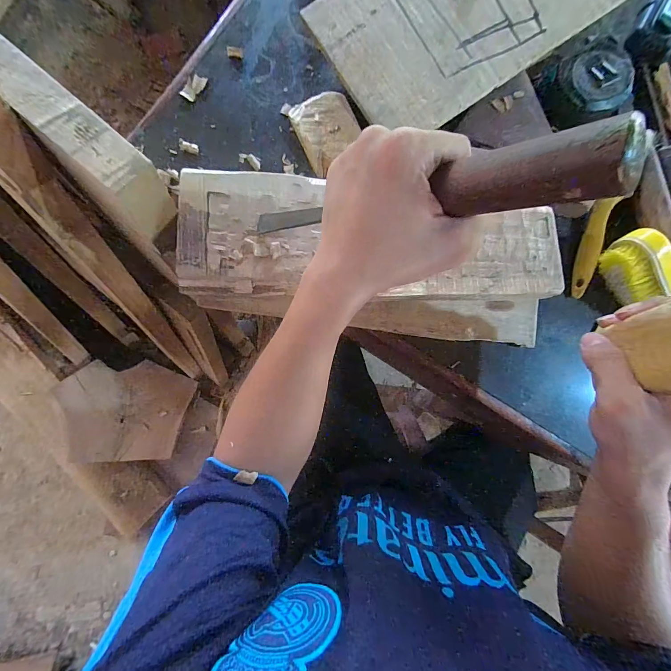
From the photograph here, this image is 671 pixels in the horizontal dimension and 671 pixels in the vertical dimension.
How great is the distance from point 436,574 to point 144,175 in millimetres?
383

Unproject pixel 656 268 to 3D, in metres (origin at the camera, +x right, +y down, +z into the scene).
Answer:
(0.298, -0.062, 0.320)

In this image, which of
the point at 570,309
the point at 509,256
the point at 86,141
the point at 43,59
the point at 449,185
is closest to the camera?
the point at 449,185

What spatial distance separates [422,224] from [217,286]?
0.696ft

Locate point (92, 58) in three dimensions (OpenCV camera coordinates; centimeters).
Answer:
(-78.1, -89.3, 111.3)

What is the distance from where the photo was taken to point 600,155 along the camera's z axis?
5.23 inches

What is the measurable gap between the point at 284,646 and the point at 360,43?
48.5 cm

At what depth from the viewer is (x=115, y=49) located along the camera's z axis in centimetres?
113.0

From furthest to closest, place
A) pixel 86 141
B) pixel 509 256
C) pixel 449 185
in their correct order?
pixel 509 256
pixel 86 141
pixel 449 185

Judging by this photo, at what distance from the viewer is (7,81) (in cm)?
25.6

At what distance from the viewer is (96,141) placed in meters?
0.257

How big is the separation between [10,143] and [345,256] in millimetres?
291

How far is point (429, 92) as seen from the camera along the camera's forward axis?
347mm

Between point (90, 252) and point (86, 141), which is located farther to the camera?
point (90, 252)

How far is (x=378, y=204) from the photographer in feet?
0.603

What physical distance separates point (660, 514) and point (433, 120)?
378mm

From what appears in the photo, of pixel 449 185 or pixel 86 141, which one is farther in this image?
pixel 86 141

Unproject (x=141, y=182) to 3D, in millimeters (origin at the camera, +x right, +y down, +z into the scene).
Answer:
(-149, -117, 266)

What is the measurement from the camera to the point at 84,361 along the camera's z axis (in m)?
0.928

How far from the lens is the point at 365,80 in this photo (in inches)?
13.67

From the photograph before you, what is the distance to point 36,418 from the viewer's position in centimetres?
95.1

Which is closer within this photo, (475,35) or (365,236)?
(365,236)

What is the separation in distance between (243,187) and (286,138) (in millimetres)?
94
